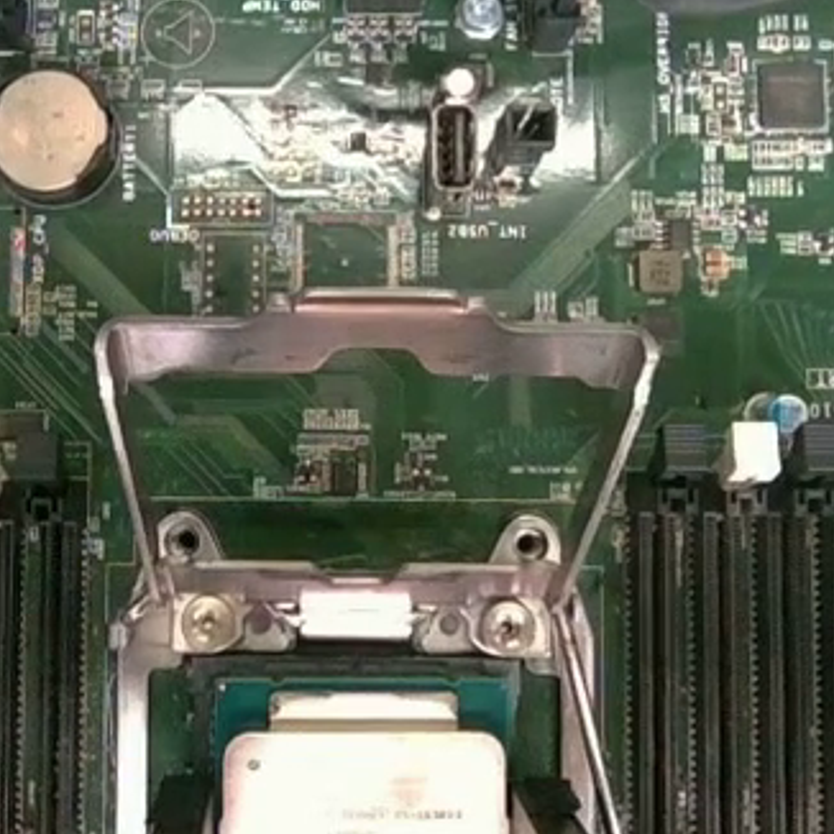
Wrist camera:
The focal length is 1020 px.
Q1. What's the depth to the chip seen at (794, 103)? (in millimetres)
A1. 166 millimetres

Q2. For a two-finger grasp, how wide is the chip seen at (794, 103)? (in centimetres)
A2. 1.1 centimetres

